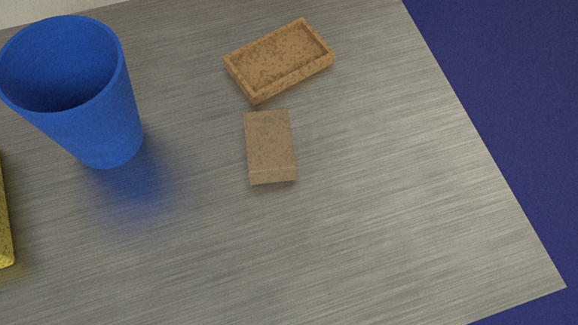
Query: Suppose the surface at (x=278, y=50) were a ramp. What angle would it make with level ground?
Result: 0°.
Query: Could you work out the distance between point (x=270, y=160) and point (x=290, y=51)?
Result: 12.0 cm.
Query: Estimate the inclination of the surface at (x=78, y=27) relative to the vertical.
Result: 7°.
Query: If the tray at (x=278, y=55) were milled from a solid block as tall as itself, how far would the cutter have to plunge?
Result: 0.8 cm.
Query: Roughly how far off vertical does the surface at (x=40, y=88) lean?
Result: 8°.
